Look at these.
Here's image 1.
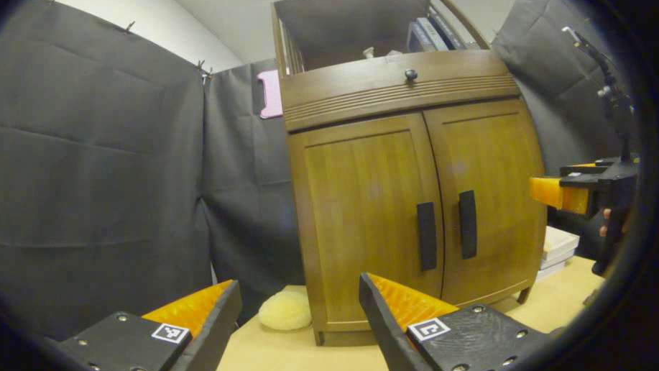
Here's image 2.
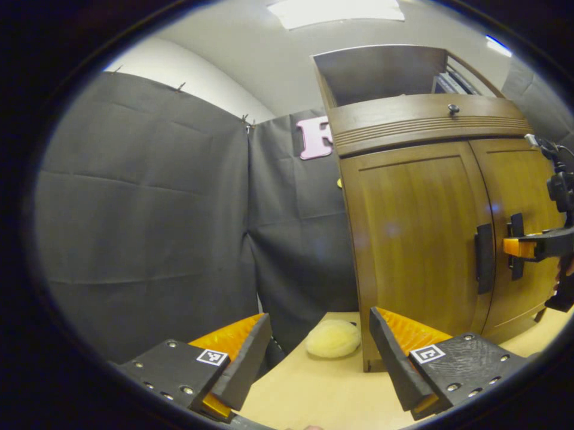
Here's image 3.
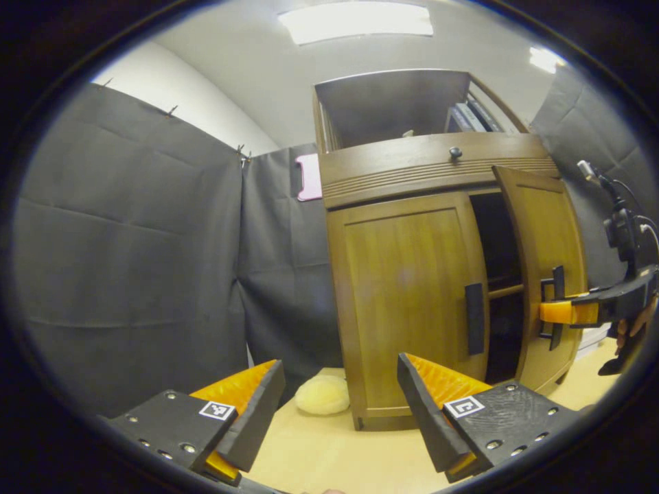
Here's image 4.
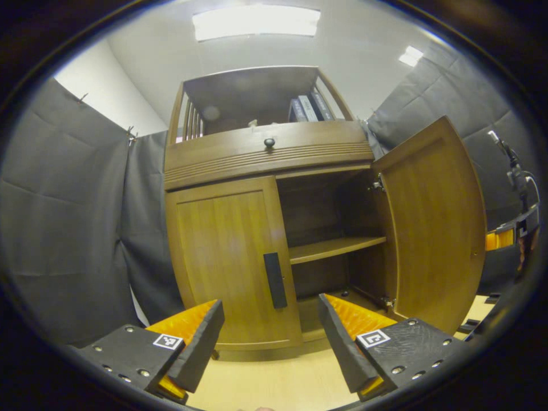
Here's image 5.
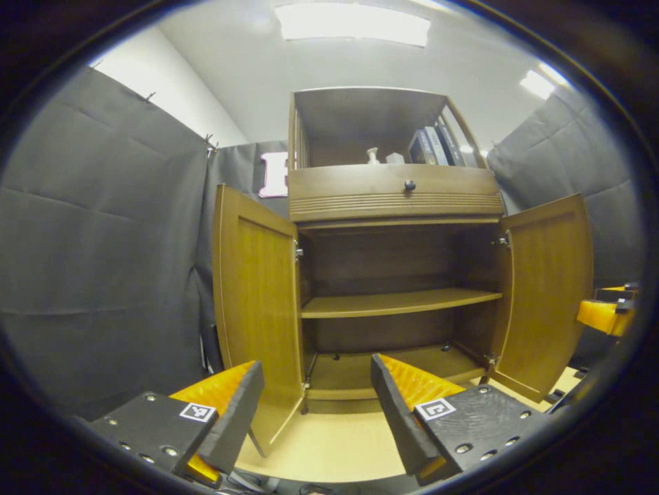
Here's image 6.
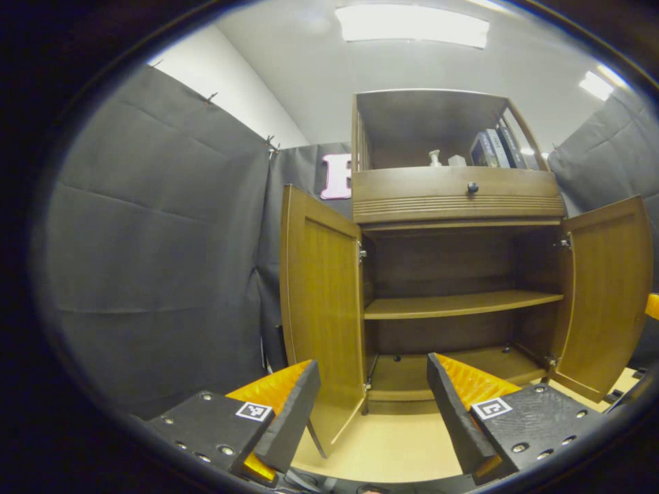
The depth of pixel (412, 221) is 18.9 inches.
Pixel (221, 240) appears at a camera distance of 37.2 inches.
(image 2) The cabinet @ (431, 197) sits 10.7 inches from the camera.
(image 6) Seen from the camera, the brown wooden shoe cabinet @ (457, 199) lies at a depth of 17.8 inches.
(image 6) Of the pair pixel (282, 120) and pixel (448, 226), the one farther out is pixel (282, 120).
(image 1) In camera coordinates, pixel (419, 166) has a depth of 16.7 inches.
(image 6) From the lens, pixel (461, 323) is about 28.1 inches away.
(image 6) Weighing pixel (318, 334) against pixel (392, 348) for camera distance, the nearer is pixel (318, 334).
